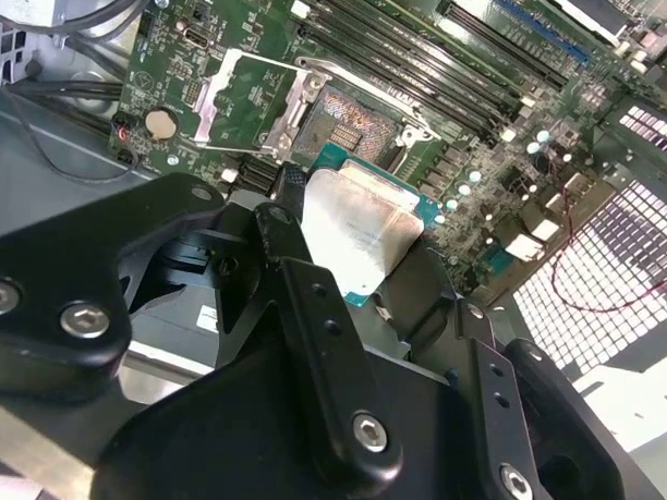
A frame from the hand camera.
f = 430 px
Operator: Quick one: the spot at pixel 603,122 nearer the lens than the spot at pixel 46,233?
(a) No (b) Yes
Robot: a
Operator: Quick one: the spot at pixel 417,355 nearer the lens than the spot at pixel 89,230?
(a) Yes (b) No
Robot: b
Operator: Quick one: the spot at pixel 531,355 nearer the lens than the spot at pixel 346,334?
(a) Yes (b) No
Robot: b
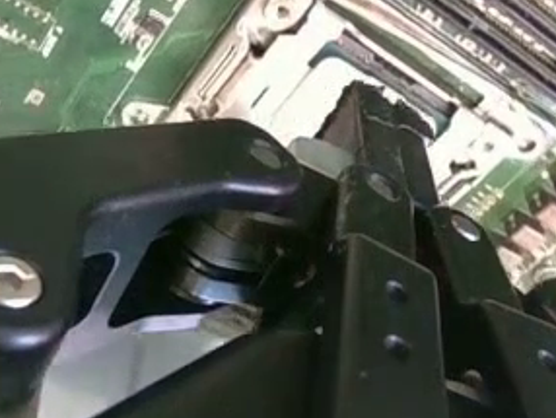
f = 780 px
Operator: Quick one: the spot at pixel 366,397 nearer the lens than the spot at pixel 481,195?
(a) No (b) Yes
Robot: b
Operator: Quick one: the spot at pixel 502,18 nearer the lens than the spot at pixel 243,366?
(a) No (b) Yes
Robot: a
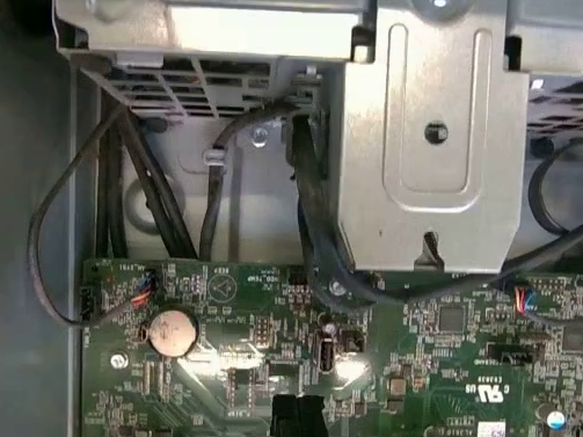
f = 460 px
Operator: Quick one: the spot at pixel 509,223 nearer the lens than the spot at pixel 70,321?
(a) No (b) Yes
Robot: b
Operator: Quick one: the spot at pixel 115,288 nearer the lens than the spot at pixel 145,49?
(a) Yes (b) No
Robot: b
